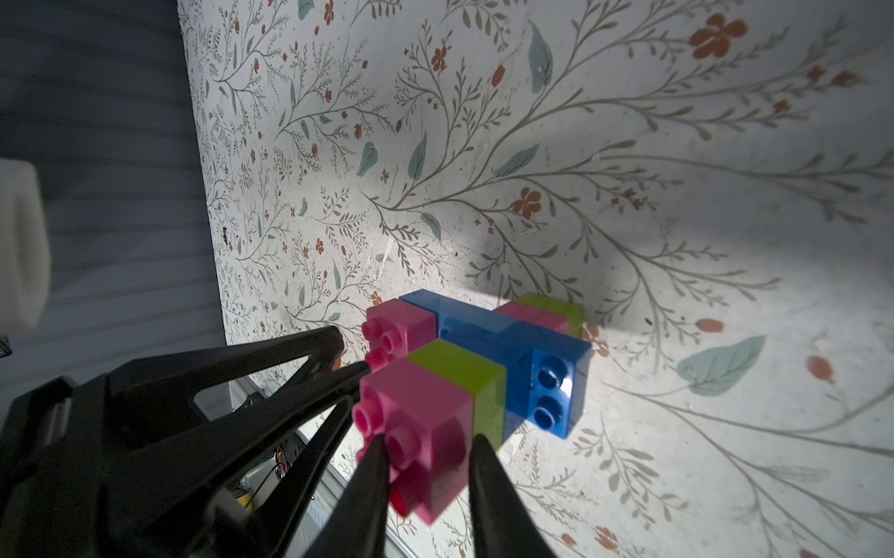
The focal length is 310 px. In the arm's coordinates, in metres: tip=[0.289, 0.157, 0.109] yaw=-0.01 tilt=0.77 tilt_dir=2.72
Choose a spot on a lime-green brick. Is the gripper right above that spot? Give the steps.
Lime-green brick: at (566, 308)
Going straight down, the gripper lands at: (436, 451)
Offset right in the image ~ 0.003 m
Offset up in the image ~ 0.022 m
Image right, in the arm's axes = (cos(yaw), sin(yaw)) = (cos(-0.01), sin(-0.01)) = (1.000, -0.010)
Image up, in the arm's axes = (-sin(yaw), cos(yaw)) = (0.010, 1.000)
Move = offset right * image right + offset up * image up = 0.003 * (1.000, -0.010) + 0.022 * (0.010, 1.000) = (0.003, 0.022) m
Target = tip + move = (0.289, 0.157) + (0.003, 0.022) = (0.292, 0.179) m
Length of the move = sqrt(0.003**2 + 0.022**2) = 0.022 m
Lined up (within 0.02 m)? 0.022 >= 0.02, so no
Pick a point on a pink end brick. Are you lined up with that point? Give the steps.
Pink end brick: at (414, 408)
Going straight down, the gripper lands at: (436, 451)
Offset right in the image ~ -0.001 m
Offset up in the image ~ 0.016 m
Image right, in the arm's axes = (cos(yaw), sin(yaw)) = (cos(-0.01), sin(-0.01)) = (1.000, -0.010)
Image up, in the arm's axes = (-sin(yaw), cos(yaw)) = (0.010, 1.000)
Move = offset right * image right + offset up * image up = -0.001 * (1.000, -0.010) + 0.016 * (0.010, 1.000) = (-0.001, 0.016) m
Target = tip + move = (0.289, 0.157) + (-0.001, 0.016) = (0.288, 0.173) m
Length of the move = sqrt((-0.001)**2 + 0.016**2) = 0.016 m
Lined up (within 0.02 m)? 0.016 < 0.02, so yes
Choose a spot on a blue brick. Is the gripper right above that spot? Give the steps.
Blue brick: at (457, 315)
Going straight down, the gripper lands at: (436, 451)
Offset right in the image ~ -0.030 m (measured in the arm's xy plane; from this camera angle, the point appears right of the landing spot)
Offset up in the image ~ 0.023 m
Image right, in the arm's axes = (cos(yaw), sin(yaw)) = (cos(-0.01), sin(-0.01)) = (1.000, -0.010)
Image up, in the arm's axes = (-sin(yaw), cos(yaw)) = (0.010, 1.000)
Move = offset right * image right + offset up * image up = -0.030 * (1.000, -0.010) + 0.023 * (0.010, 1.000) = (-0.030, 0.023) m
Target = tip + move = (0.289, 0.157) + (-0.030, 0.023) = (0.259, 0.180) m
Length of the move = sqrt((-0.030)**2 + 0.023**2) = 0.038 m
Lined up (within 0.02 m)? 0.038 >= 0.02, so no
